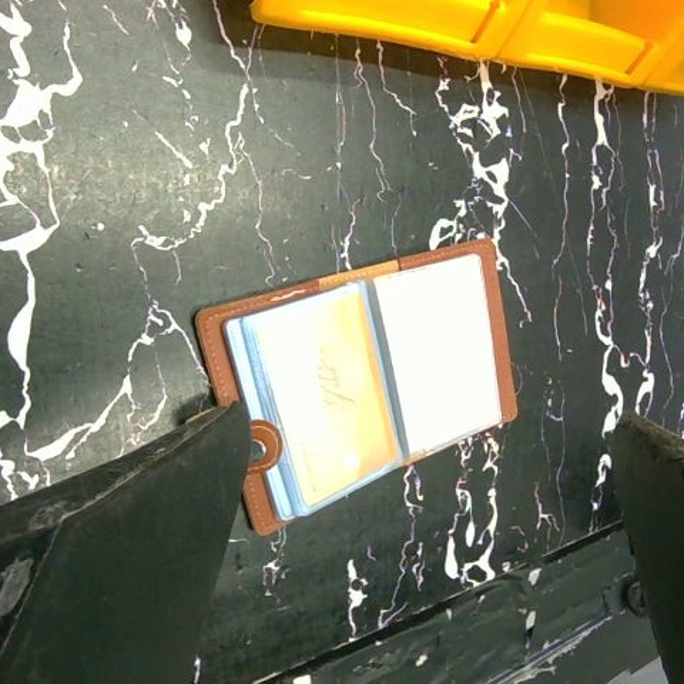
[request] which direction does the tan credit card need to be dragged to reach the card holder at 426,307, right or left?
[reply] right
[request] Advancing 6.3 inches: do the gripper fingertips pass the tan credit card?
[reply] yes
